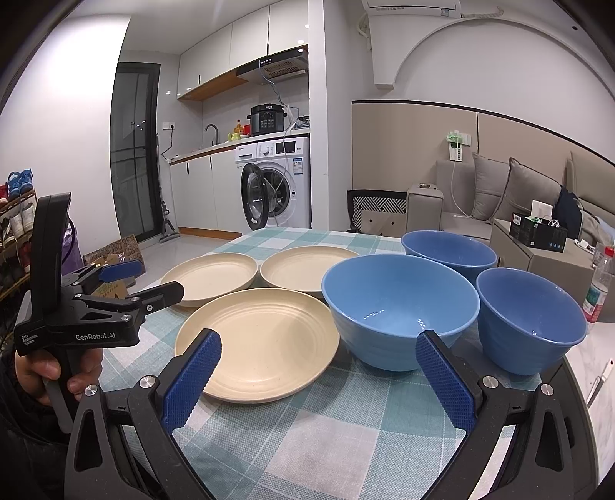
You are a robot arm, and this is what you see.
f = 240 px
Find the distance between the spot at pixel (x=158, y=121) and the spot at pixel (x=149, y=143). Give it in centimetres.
27.7 cm

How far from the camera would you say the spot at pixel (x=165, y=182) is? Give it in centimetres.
214.2 cm

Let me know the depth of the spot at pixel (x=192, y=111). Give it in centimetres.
215.5 cm

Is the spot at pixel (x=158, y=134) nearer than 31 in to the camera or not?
No

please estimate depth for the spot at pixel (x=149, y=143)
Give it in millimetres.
1814 mm

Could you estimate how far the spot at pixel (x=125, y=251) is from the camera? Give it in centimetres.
131.5 cm

